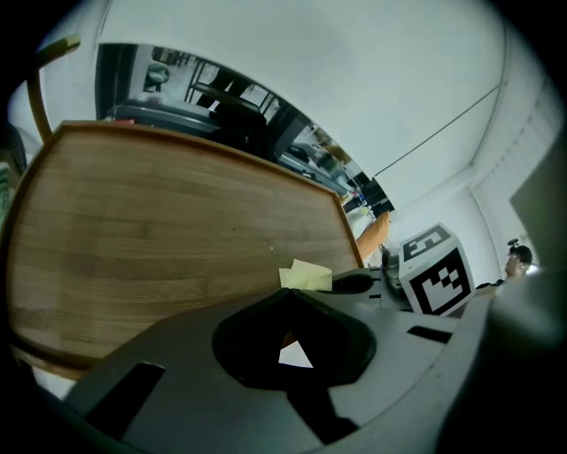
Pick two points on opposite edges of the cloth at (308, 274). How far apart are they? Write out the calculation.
Real span ~ 7.6 cm
Edges: (279, 272), (332, 277)
Apparent span = sqrt((332 - 279)**2 + (277 - 272)**2) = 53 px
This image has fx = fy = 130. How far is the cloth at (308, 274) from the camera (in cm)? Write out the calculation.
Depth = focal length * real span / apparent span = 130 * 7.6 / 53 = 18.6 cm
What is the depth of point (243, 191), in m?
0.20
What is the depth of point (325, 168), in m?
1.45
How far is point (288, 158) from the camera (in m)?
0.89
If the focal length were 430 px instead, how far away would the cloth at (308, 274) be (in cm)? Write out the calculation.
Depth = focal length * real span / apparent span = 430 * 7.6 / 53 = 61.7 cm
